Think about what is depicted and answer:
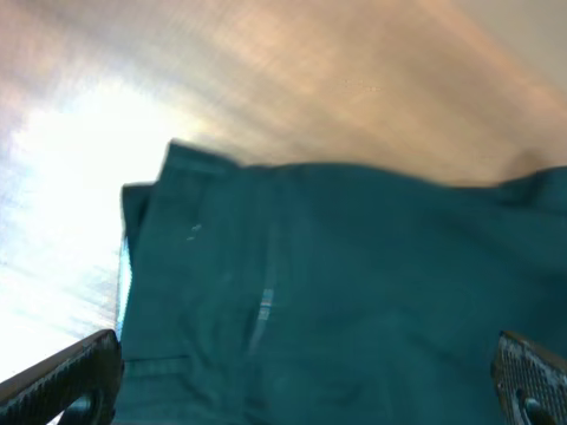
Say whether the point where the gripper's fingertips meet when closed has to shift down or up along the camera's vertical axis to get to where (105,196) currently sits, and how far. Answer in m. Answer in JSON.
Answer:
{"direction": "up", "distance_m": 0.047}

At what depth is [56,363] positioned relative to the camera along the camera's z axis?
76 millimetres

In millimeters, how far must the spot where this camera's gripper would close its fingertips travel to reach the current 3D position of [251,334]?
254

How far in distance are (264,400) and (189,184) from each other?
20.0 cm

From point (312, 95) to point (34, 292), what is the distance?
29.3 centimetres

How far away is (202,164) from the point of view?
0.35 metres

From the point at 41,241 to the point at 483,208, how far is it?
41.6 centimetres

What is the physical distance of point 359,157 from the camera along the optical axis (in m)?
0.38

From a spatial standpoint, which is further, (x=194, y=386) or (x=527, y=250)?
(x=527, y=250)

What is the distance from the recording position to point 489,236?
0.40 m

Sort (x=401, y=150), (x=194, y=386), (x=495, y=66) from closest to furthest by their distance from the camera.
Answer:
(x=194, y=386) < (x=401, y=150) < (x=495, y=66)

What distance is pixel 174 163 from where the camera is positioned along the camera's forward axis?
342 millimetres

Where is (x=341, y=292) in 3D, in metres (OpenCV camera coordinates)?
(0.055, 0.074, 0.355)

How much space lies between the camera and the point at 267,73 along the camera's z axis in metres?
0.37

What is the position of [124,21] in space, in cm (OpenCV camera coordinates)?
(-14.0, -16.9, 34.8)

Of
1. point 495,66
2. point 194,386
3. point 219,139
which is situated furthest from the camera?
point 495,66

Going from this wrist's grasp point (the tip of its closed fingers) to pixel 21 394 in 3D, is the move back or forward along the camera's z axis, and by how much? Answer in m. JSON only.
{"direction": "back", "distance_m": 0.029}

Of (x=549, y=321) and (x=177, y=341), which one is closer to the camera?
(x=177, y=341)

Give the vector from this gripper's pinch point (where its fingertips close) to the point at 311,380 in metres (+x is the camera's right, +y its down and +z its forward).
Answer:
(0.020, 0.119, 0.251)

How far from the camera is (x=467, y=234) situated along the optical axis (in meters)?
0.39

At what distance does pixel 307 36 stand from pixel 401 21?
11.1 cm

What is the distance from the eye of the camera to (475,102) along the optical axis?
0.42 m

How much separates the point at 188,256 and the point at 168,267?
18 millimetres

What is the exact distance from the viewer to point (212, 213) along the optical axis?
0.34 m

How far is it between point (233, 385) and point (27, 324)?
0.17 metres

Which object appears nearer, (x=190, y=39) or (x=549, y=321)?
(x=190, y=39)

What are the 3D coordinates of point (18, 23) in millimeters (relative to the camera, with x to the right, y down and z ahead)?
(-218, -156, 330)
